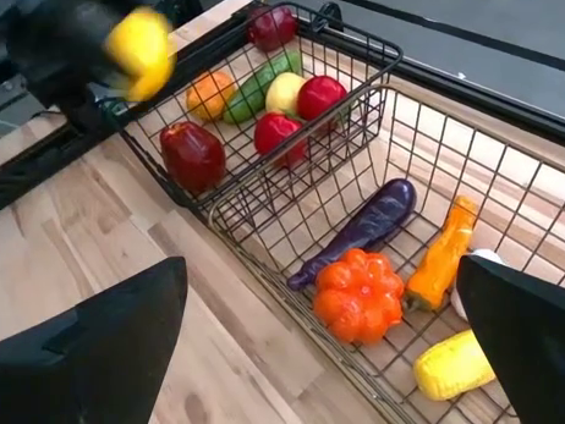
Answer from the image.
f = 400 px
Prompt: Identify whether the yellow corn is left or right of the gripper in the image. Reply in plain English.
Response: From the hand's current position, the yellow corn is to the right.

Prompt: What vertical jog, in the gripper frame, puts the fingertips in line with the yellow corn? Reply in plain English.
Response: Measured in the wrist cam image, the yellow corn's vertical distance from the end effector's aim line is 166 millimeters down.

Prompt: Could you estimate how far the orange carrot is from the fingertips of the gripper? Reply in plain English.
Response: The distance from the fingertips to the orange carrot is 287 millimeters.

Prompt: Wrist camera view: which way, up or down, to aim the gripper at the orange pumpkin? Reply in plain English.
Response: In image space, the end effector points at the orange pumpkin after moving down.

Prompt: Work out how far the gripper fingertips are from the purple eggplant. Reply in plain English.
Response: From the fingertips, the distance to the purple eggplant comes to 298 millimeters.

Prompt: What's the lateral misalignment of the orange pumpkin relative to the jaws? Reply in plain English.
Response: The sideways correction needed to align the end effector with the orange pumpkin is 47 millimeters right.

